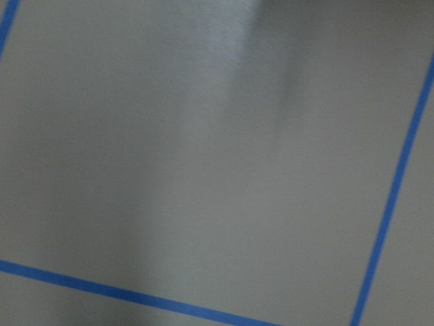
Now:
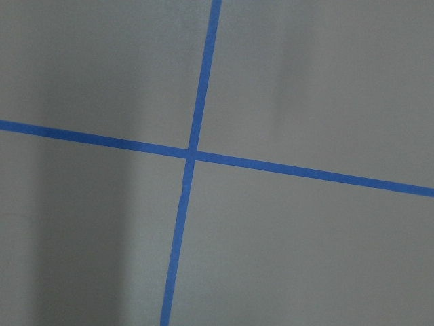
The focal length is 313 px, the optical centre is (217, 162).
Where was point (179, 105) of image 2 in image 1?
[350, 295]
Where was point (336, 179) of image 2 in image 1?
out of view
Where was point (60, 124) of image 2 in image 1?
[230, 308]
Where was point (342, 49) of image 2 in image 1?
out of view
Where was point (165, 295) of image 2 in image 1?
out of view
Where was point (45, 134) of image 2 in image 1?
[214, 317]
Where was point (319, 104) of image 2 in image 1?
out of view
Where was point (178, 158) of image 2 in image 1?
out of view
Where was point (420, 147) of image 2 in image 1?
out of view
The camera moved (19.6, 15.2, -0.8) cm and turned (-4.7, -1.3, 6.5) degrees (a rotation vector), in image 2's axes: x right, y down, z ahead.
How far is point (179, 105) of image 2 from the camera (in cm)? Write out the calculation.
In image 1: (350, 295)
Lens distortion: small
With the camera's turn undone = (350, 295) rotated by (4.7, 1.3, -6.5) degrees = (367, 251)
Shift in x = 367 − 179 = 188 px
Pixels from centre = 367 − 217 = 150 px
Depth = (focal length × move right − pixels from centre × move ahead) / shift = (313 × 19.6 − 150 × (-0.8)) / 188 = (6134.8 − (-120)) / 188 = 6254.8 / 188 = 33.3 cm
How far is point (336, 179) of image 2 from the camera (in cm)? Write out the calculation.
In image 1: out of view, so can't triangulate
Depth by eye ≈ 35.8 cm
